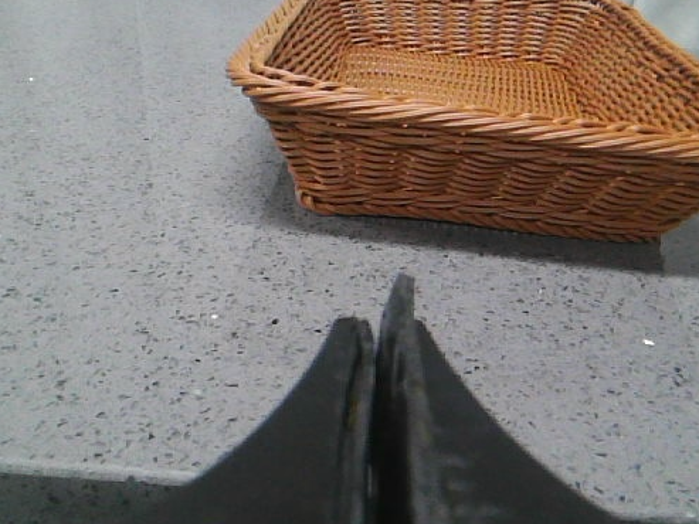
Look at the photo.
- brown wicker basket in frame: Yes.
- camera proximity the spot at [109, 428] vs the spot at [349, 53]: The spot at [109, 428].
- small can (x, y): Not found.
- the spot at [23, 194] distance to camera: 31.1cm.
